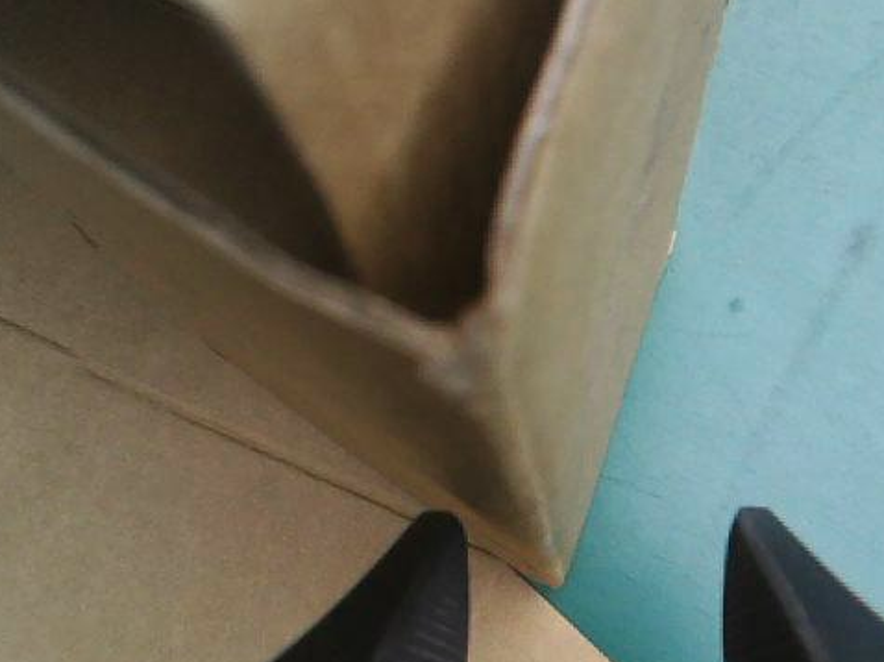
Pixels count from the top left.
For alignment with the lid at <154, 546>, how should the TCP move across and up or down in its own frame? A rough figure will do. 10cm left; 5cm down
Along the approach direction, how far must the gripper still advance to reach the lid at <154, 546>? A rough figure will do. 8cm
